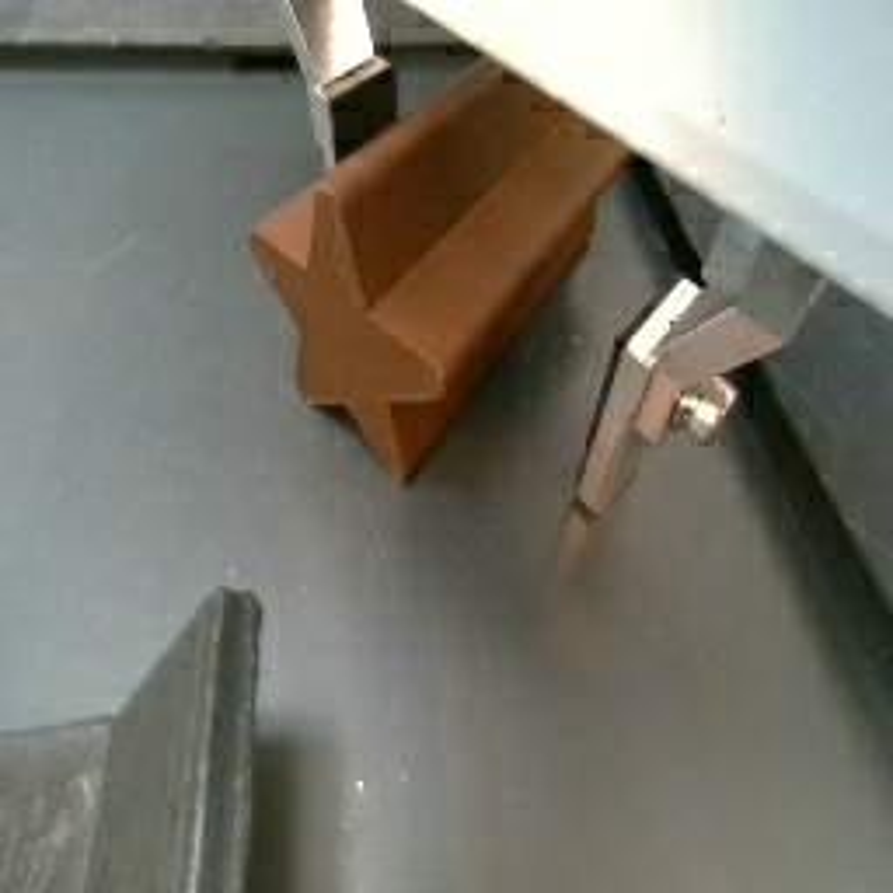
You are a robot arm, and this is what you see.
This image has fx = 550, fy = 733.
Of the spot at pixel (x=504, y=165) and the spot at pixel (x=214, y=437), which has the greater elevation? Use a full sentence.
Of the spot at pixel (x=504, y=165) and the spot at pixel (x=214, y=437), the spot at pixel (x=504, y=165) is higher.
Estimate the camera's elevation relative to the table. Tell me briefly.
The lens's height over the table is 105 millimeters.
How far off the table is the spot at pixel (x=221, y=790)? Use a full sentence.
Measured up from the table, the spot at pixel (x=221, y=790) is at 37 millimeters.
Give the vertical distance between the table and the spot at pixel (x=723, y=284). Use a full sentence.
Relative to the table, the height of the spot at pixel (x=723, y=284) is 46 millimeters.
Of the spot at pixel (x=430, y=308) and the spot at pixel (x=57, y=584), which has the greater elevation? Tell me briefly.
The one that's higher is the spot at pixel (x=430, y=308).
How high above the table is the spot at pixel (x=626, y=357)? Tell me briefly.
The spot at pixel (x=626, y=357) is 31 millimeters above the table.
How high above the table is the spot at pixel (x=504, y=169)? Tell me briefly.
The spot at pixel (x=504, y=169) is 36 millimeters above the table.
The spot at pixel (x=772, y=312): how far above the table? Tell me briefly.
The spot at pixel (x=772, y=312) is 49 millimeters above the table.
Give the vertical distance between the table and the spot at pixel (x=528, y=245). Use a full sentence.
Relative to the table, the height of the spot at pixel (x=528, y=245) is 34 millimeters.
